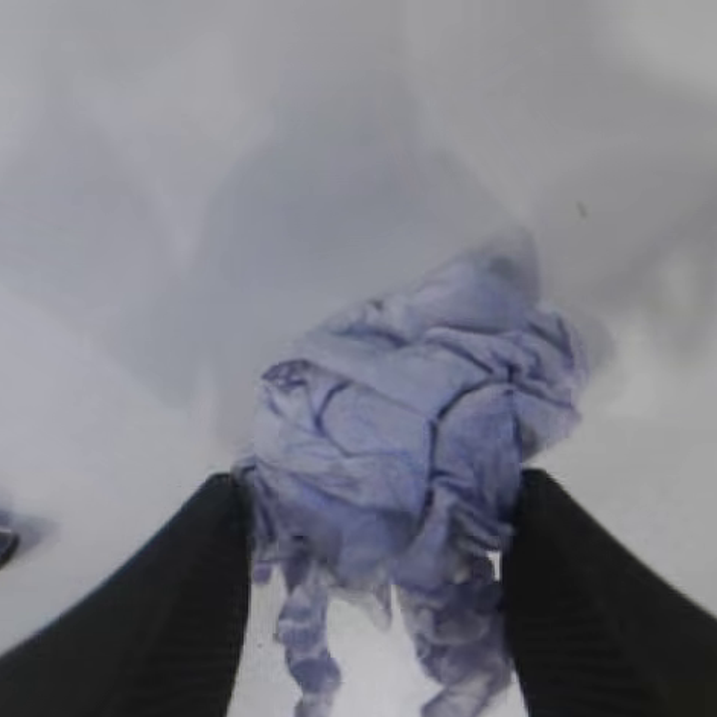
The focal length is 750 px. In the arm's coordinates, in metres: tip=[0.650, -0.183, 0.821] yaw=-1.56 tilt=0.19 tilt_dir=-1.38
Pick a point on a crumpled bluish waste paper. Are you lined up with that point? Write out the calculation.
Crumpled bluish waste paper: at (407, 434)
Spot straight below the gripper: (371, 493)
Offset right in the picture ≈ 0.003 m
Offset up in the picture ≈ 0.017 m
Picture right, in the arm's axes = (cos(yaw), sin(yaw)) = (cos(-1.56), sin(-1.56)) = (0.011, -1.000)
Picture up, in the arm's axes = (-sin(yaw), cos(yaw)) = (1.000, 0.011)
Move = offset right · picture right + offset up · picture up = 0.003 · (0.011, -1.000) + 0.017 · (1.000, 0.011) = (0.017, -0.003) m
Target = tip + move = (0.650, -0.183) + (0.017, -0.003) = (0.667, -0.186) m
Distance to move = √(0.017² + (-0.003)²) = 0.017 m
Lined up (within 0.02 m)? 0.017 < 0.02, so yes
